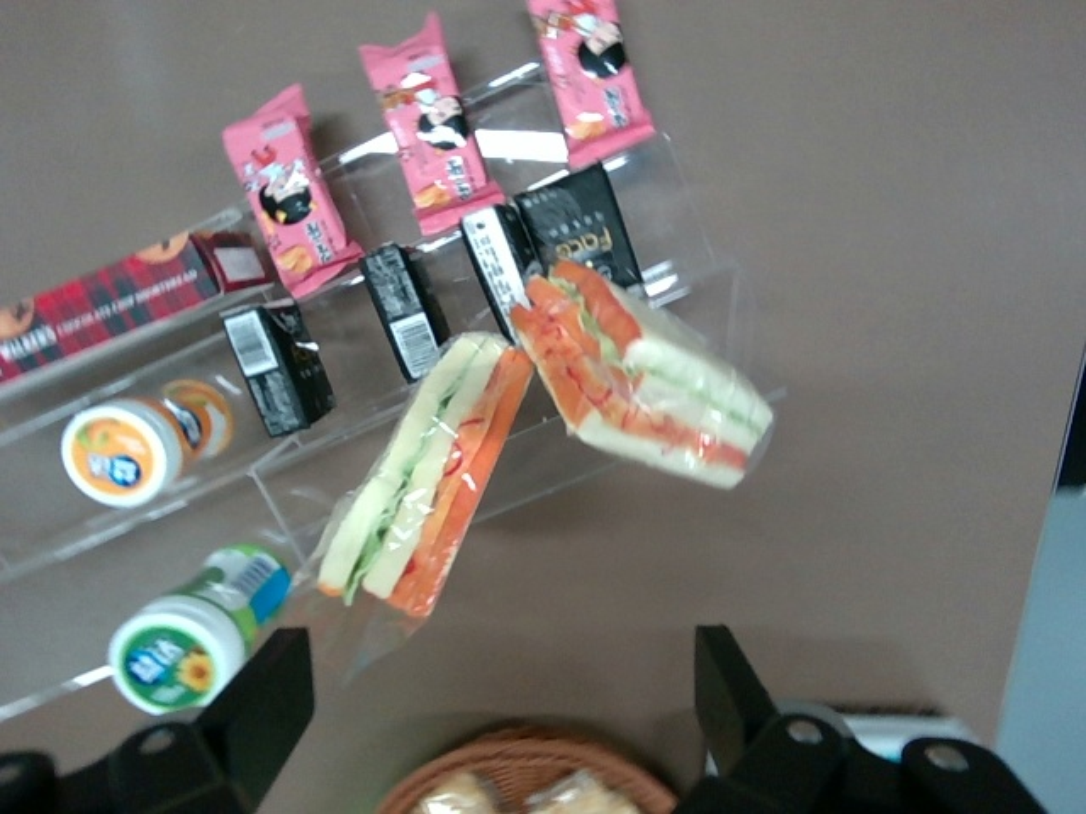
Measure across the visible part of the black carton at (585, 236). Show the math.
Real size ≈ 5.1 cm
Edges: (538, 255), (624, 222)
Apparent size = √((624 − 538)² + (255 − 222)²) = 92 px
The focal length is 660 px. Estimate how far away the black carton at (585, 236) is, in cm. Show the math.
Distance from the camera = focal length × real size / apparent size = 660 × 5.1 / 92 = 36.6 cm
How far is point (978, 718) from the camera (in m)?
0.556
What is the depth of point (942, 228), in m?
0.475
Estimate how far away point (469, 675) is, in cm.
55.6
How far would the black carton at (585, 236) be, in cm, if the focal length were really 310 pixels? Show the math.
Distance from the camera = focal length × real size / apparent size = 310 × 5.1 / 92 = 17.2 cm
